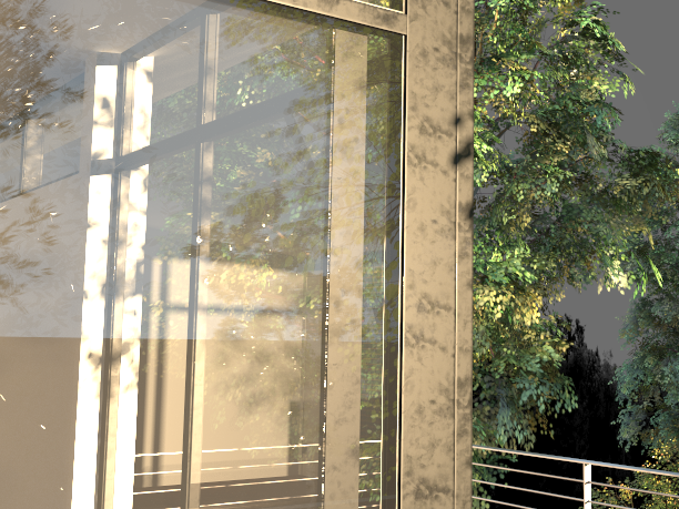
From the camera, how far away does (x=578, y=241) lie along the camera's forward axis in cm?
1169

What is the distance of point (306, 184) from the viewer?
205 cm

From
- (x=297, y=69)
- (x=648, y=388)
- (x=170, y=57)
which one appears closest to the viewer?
(x=170, y=57)

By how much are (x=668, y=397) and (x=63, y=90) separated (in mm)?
17982

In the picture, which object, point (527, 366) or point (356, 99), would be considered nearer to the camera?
point (356, 99)

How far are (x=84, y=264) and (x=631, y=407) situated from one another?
1712 centimetres

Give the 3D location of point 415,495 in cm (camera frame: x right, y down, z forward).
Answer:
(17, 52, 215)

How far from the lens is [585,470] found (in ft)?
14.3

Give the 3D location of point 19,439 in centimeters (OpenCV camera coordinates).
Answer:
(-54, 31, 171)

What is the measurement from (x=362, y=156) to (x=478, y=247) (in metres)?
8.27

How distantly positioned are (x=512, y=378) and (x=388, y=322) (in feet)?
23.2

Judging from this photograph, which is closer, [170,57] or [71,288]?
[71,288]

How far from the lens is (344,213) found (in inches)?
82.7

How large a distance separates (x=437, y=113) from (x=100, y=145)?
0.80 meters

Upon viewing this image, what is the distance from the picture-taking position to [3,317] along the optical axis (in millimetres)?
1710

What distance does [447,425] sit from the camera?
221 centimetres

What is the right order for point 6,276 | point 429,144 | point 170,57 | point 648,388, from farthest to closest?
point 648,388 → point 429,144 → point 170,57 → point 6,276

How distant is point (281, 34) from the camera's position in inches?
80.3

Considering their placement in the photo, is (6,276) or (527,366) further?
(527,366)

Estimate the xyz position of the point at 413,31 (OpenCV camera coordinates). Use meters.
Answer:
(0.17, -0.51, 2.22)

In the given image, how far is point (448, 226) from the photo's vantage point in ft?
7.37

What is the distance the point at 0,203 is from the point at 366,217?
76 cm

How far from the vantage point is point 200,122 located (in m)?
1.93
